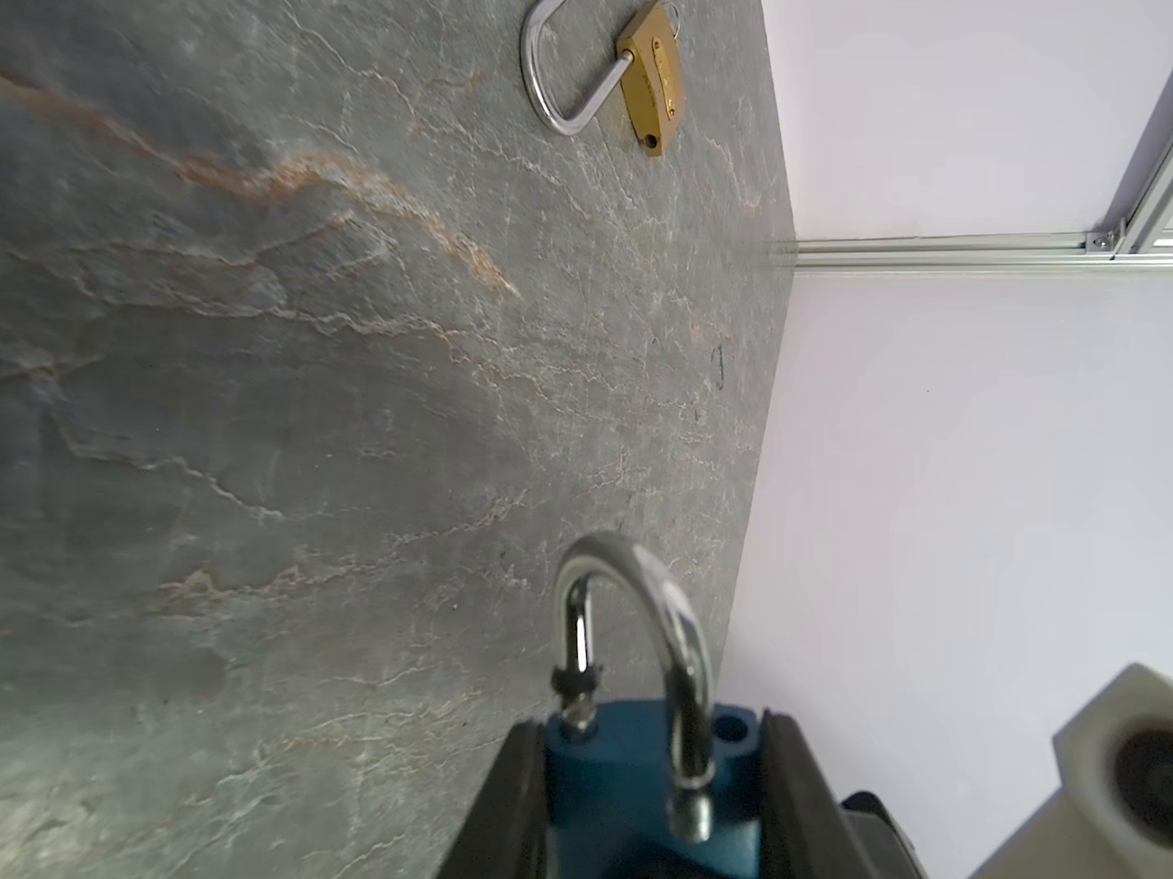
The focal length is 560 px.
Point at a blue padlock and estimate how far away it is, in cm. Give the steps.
Location: (654, 767)
Edge pixels: (546, 729), (759, 729)
Size in pixels = 759 − 546 = 213 px
Real size ≈ 3.5 cm
Depth = focal length × real size / size in pixels = 560 × 3.5 / 213 = 9.2 cm
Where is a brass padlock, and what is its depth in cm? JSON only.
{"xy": [654, 80], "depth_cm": 29.0}
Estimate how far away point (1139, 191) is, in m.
0.614
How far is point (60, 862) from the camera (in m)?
0.117
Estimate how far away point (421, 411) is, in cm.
19.2
